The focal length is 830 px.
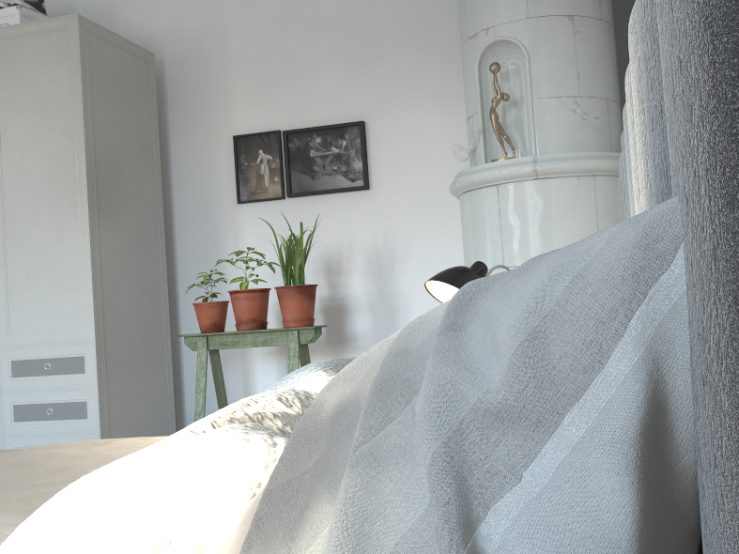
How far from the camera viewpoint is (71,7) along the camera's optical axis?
4.49m

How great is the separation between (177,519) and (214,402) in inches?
143

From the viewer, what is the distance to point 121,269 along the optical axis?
3.79 m

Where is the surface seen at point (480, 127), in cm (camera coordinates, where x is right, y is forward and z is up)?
(43, 322, 58)

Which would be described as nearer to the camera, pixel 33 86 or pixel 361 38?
pixel 33 86

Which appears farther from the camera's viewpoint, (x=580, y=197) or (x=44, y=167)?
(x=44, y=167)

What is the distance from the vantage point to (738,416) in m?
0.27

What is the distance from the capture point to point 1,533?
1.06 m

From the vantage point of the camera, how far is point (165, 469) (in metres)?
0.70

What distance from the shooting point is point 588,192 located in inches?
118

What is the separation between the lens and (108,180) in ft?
12.3

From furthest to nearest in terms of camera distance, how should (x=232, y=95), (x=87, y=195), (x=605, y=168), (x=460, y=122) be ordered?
1. (x=232, y=95)
2. (x=460, y=122)
3. (x=87, y=195)
4. (x=605, y=168)

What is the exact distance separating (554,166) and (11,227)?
234 centimetres

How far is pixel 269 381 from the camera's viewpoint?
4138 mm

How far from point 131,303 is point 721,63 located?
12.4 feet

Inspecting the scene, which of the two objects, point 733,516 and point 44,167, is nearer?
point 733,516

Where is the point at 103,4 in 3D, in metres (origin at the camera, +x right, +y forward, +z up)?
(-1.39, 4.44, 1.43)

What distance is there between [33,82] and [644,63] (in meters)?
3.63

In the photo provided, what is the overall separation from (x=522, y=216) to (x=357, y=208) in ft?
3.86

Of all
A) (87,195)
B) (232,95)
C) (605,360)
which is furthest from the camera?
(232,95)

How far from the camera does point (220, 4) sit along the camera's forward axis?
425 centimetres

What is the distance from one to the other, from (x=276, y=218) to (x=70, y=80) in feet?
3.66

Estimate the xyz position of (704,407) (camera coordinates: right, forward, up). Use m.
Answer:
(0.13, 0.32, -0.05)
